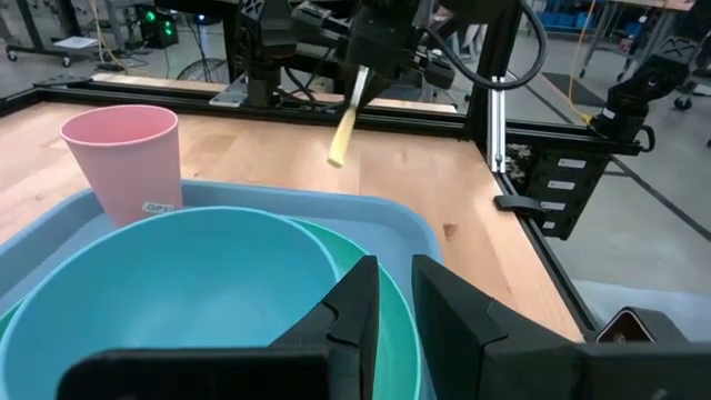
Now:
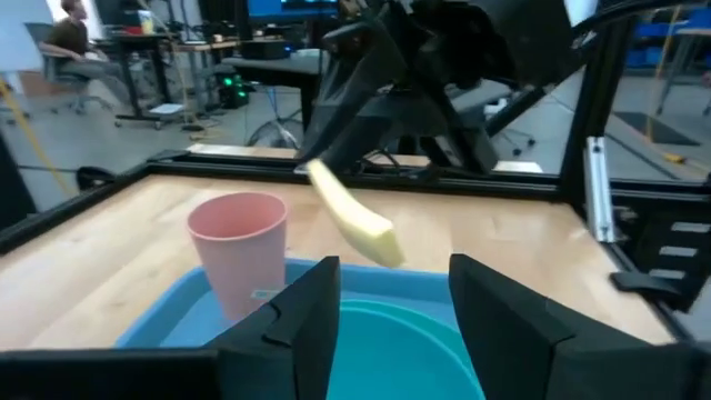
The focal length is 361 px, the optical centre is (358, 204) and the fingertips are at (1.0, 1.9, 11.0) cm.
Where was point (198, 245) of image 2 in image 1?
[73, 151]
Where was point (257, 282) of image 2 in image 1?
[148, 195]
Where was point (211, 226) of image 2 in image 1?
[89, 132]
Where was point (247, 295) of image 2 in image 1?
[137, 207]
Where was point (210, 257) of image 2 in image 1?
[89, 165]
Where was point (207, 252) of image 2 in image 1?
[84, 159]
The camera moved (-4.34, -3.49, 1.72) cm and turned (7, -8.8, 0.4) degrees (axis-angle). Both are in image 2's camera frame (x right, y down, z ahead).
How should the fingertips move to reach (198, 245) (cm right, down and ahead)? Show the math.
Match in image 1: (73, 151)
Lens distortion: small
Corrected for the turn = (73, 151) rotated by (-7, 8.8, -0.4) degrees = (156, 200)
Disparity in y = 200 − 245 = -45 px
Pixels from centre = 200 − 204 = -4 px
Depth = (focal length × move down − pixels from centre × move ahead) ÷ disparity = (361 × (-3.49) − (-4) × 1.72) ÷ (-45) = (-1259.89 − (-6.88)) ÷ (-45) = -1253.01 ÷ (-45) = 27.8 cm
Right of the camera = (x − centre x) × depth ÷ focal length = (198 − 358) × 27.8 ÷ 361 = -12.3 cm
Down from the camera = (y − centre y) × depth ÷ focal length = (245 − 204) × 27.8 ÷ 361 = 3.2 cm
From the fingertips = (right, down, depth) − fingertips = (-12.3, 3.2, 27.8) − (1.0, 1.9, 11.0) = (-13.3, 1.3, 16.8) cm
Between the fingers? no
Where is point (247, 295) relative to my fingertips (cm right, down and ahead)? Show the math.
Match in image 1: (137, 207)
Lens distortion: small
Corrected for the turn = (137, 207) rotated by (-7, 8.8, -0.4) degrees = (206, 251)
Disparity in y = 251 − 295 = -44 px
Pixels from centre = 251 − 204 = 47 px
Depth = (focal length × move down − pixels from centre × move ahead) ÷ disparity = (361 × (-3.49) − 47 × 1.72) ÷ (-44) = (-1259.89 − 80.84) ÷ (-44) = -1340.73 ÷ (-44) = 30.5 cm
Right of the camera = (x − centre x) × depth ÷ focal length = (247 − 358) × 30.5 ÷ 361 = -9.4 cm
Down from the camera = (y − centre y) × depth ÷ focal length = (295 − 204) × 30.5 ÷ 361 = 7.7 cm
From the fingertips = (right, down, depth) − fingertips = (-9.4, 7.7, 30.5) − (1.0, 1.9, 11.0) = (-10.4, 5.8, 19.5) cm
Between the fingers? no
